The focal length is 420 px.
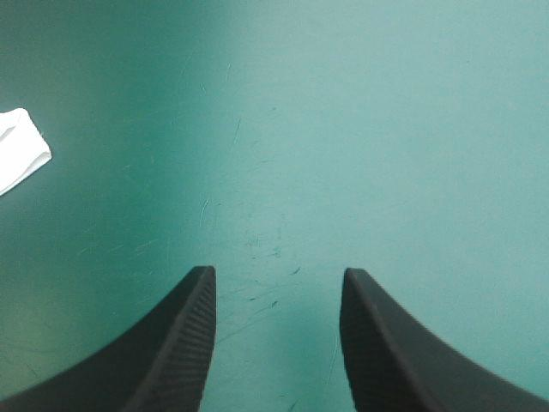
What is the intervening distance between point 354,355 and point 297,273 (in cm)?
26.3

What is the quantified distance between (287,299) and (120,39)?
12.36 inches

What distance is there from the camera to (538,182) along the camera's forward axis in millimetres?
375

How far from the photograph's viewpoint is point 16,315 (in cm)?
36.7

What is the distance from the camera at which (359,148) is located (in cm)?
39.4

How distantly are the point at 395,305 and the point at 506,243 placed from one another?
31.5 cm

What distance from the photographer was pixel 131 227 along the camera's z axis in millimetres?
385

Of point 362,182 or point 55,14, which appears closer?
point 362,182

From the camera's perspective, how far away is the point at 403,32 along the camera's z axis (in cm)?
42.6

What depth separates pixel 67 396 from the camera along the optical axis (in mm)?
61

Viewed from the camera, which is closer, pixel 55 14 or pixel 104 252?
pixel 104 252

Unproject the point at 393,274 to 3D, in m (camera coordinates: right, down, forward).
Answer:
(0.102, 0.074, 0.360)

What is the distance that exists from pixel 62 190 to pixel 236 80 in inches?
7.69

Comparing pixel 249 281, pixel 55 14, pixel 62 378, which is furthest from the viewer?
pixel 55 14

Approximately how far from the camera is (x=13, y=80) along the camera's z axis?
43.4 cm

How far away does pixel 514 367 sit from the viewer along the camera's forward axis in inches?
13.16

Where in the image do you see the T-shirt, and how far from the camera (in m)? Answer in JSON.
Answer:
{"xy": [20, 159], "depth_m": 0.402}

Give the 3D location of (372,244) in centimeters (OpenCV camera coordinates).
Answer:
(8.6, 5.0, 36.8)
